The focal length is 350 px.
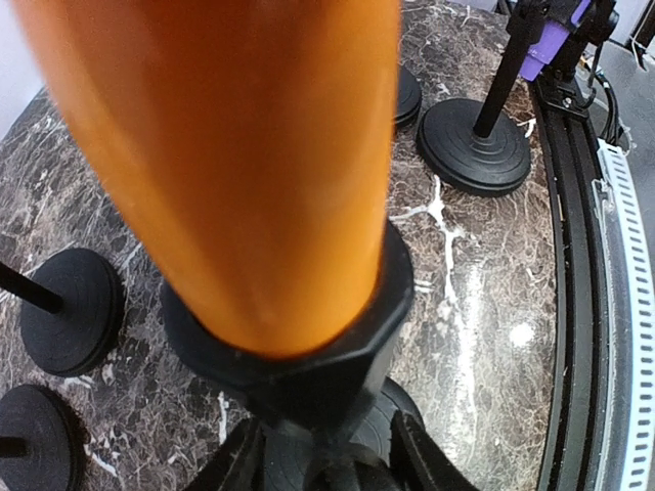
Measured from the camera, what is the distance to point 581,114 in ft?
1.031

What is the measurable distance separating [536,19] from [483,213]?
160 mm

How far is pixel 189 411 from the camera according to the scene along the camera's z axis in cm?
21.3

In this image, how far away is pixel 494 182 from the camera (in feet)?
0.870

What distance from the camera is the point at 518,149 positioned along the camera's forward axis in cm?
27.8

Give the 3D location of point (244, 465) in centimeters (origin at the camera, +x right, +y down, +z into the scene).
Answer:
(-1.8, 5.4, 7.4)

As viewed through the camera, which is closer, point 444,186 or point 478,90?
point 444,186

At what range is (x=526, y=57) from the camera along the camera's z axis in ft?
0.672

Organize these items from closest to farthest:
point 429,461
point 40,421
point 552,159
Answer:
point 429,461 < point 40,421 < point 552,159

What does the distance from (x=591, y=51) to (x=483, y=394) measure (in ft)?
1.655

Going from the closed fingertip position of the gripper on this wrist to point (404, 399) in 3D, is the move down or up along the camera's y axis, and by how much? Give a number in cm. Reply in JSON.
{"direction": "down", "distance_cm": 4.1}

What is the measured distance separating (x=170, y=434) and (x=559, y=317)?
30.3 centimetres

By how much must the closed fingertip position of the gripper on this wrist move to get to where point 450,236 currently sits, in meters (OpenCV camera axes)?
(0.101, -0.062, 0.170)

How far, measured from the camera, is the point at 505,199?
275 mm

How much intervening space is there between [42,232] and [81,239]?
0.205 feet

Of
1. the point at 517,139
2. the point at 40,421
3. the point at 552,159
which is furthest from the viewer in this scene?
the point at 552,159

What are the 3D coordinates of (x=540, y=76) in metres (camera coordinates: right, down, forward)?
(0.276, -0.212, 0.341)

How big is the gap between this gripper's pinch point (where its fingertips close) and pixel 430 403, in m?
0.147

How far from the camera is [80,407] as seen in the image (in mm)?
211

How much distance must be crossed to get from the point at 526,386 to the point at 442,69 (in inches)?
13.32

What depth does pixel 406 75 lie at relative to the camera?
0.325 meters

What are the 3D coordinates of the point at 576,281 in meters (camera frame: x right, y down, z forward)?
(0.216, 0.029, 0.239)

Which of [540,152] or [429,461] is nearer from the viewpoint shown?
[429,461]

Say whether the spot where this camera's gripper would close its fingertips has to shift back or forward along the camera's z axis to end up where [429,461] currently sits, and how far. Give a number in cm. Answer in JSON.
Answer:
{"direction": "back", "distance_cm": 2.7}

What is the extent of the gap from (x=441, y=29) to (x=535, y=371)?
0.430 metres

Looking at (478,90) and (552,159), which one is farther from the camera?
(478,90)

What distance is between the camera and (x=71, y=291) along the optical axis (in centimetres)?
23.5
